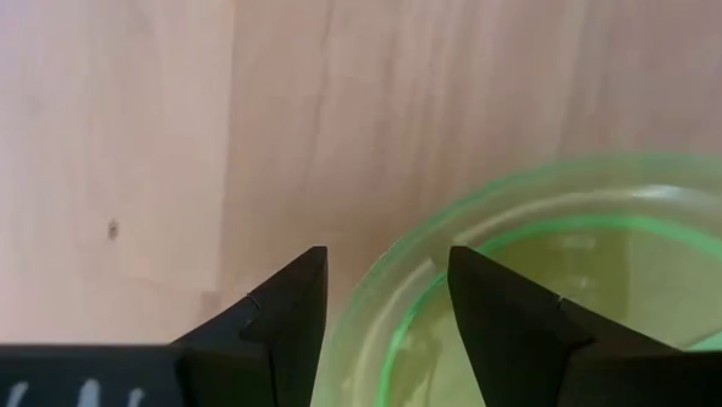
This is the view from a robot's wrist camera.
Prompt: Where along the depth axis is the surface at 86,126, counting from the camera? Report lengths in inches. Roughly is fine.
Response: 5

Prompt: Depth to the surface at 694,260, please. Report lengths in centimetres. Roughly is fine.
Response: 11

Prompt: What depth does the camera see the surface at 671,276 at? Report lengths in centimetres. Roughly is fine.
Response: 11

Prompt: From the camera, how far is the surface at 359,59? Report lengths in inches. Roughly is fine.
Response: 4

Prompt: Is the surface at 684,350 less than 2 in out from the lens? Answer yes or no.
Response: no

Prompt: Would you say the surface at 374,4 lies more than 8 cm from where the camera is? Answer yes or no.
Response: yes

